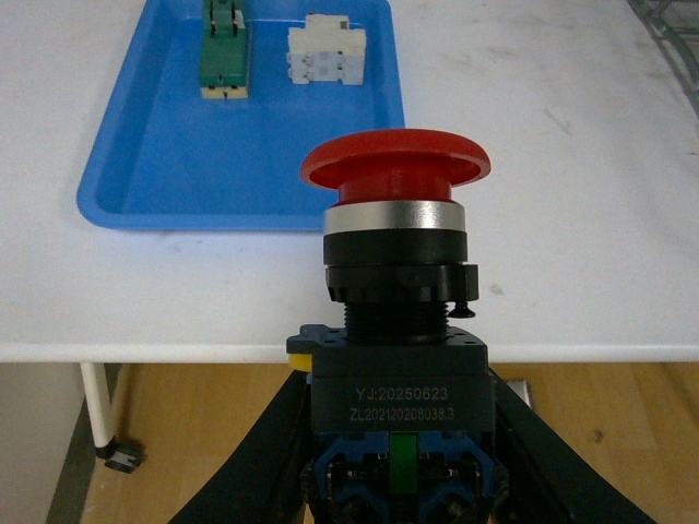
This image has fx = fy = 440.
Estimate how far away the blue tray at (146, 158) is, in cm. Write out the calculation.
Real size ≈ 26.3 cm
Opposite edges: (105, 115), (402, 115)
Size in the image = 402 - 105 = 297 px
Distance = focal length * real size / size in the image = 440 * 26.3 / 297 = 39.0 cm
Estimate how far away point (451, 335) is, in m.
0.080
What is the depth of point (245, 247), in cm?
36.3
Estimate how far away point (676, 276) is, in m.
0.373
